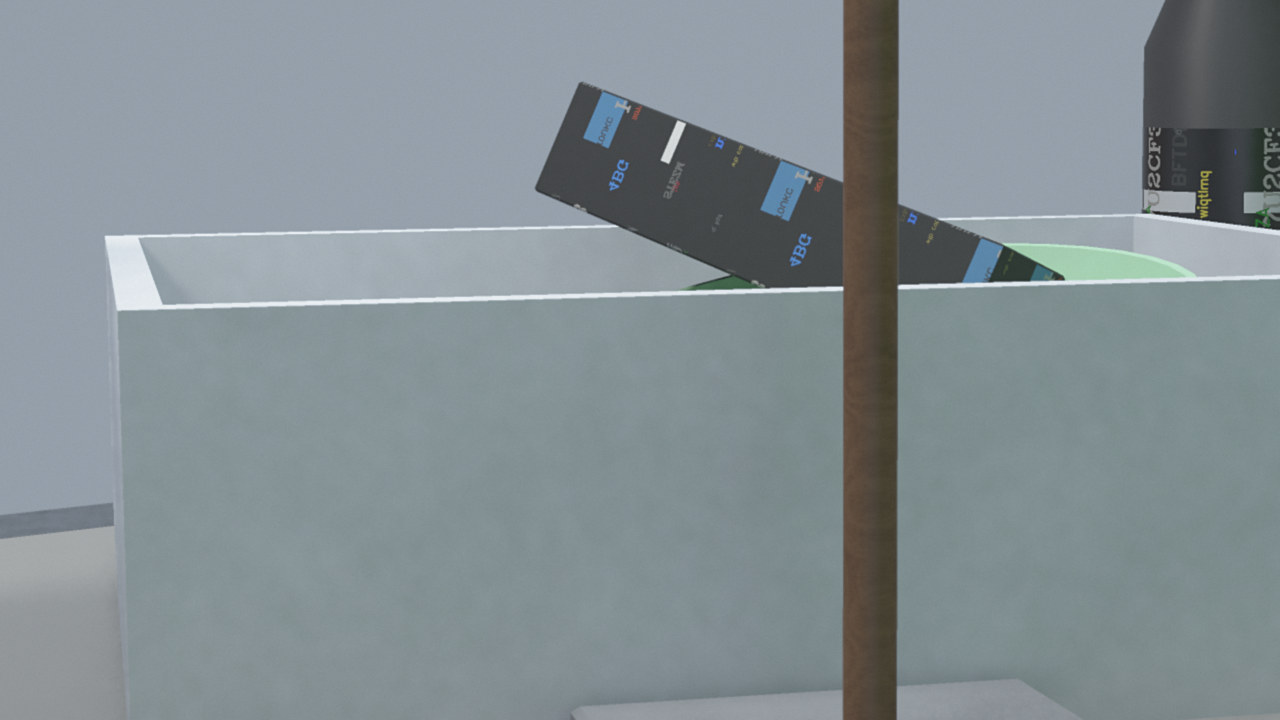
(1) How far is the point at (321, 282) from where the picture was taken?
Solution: roughly 925 mm
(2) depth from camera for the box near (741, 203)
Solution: roughly 839 mm
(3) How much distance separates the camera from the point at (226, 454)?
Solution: roughly 636 mm
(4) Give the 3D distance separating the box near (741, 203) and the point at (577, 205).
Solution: roughly 67 mm
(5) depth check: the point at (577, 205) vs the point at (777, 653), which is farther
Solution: the point at (577, 205)
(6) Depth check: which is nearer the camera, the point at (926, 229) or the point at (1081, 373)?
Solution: the point at (1081, 373)
